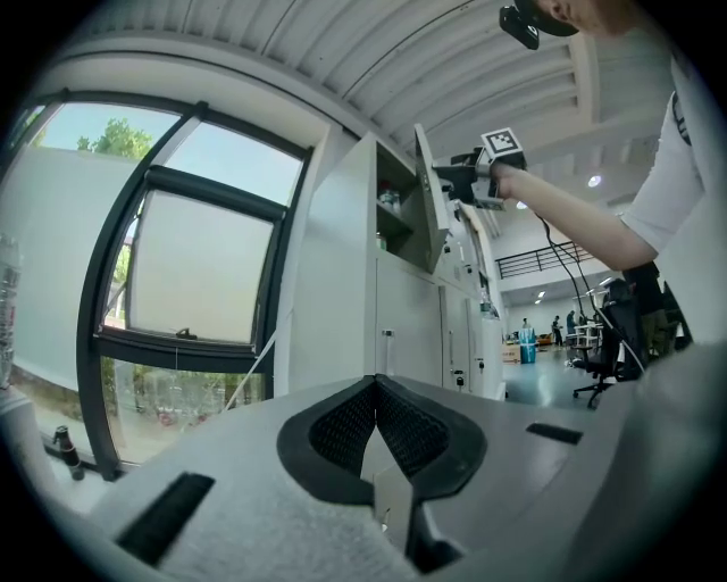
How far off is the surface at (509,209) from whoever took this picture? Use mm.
Around 5170 millimetres
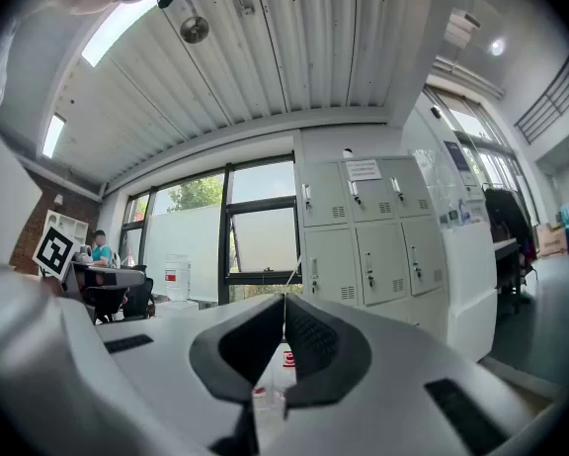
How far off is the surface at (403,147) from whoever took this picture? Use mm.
Around 1322 millimetres
